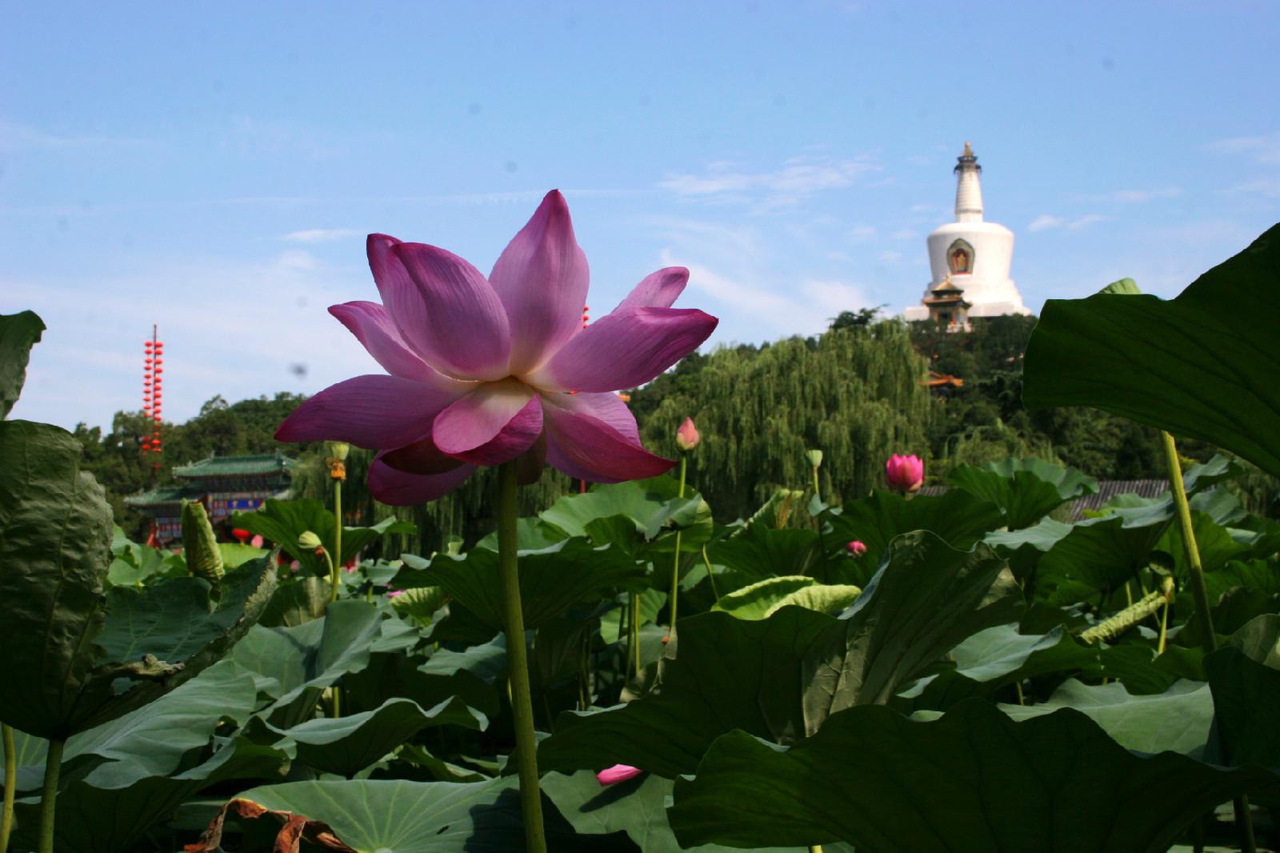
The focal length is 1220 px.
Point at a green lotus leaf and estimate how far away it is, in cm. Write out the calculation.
Position in the image: (793, 661)
Edges: (539, 765), (1011, 577)
Span in the image = √((1011 - 539)² + (765 - 577)²) = 508 px
Actual span ≈ 47.4 cm
Distance = focal length · actual span / span in the image = 1220 · 47.4 / 508 = 113.8 cm
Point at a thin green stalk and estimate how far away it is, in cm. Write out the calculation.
Position in the image: (678, 556)
Edges: (672, 631), (682, 456)
Span in the image = √((682 - 672)² + (631 - 456)²) = 175 px
Actual span ≈ 27.2 cm
Distance = focal length · actual span / span in the image = 1220 · 27.2 / 175 = 189.6 cm
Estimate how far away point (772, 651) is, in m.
1.134
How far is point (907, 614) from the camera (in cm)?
113.5
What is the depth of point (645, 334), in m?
0.947
